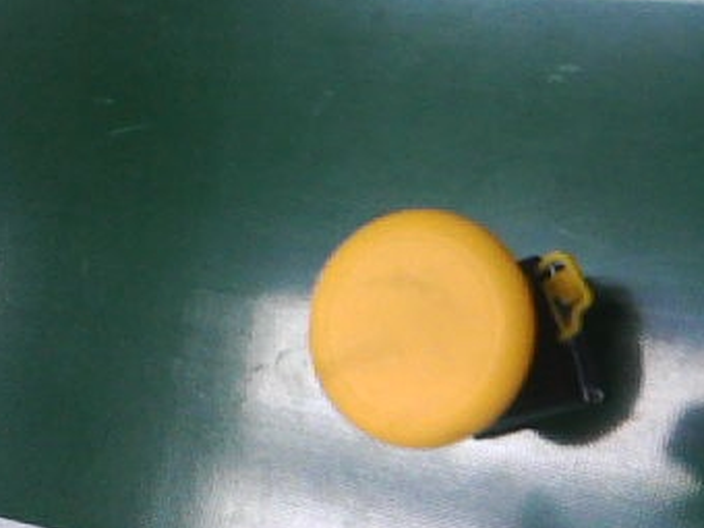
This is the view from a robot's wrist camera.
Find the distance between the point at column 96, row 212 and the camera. 27.4 cm
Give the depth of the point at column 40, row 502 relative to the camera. 26.6 cm
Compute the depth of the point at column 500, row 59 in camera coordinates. 23.8 cm
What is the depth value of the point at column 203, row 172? 26.4 cm
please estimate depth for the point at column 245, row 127 26.1 cm
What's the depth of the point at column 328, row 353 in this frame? 16.4 cm
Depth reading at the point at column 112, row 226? 27.1 cm
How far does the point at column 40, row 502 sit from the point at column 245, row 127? 10.8 cm
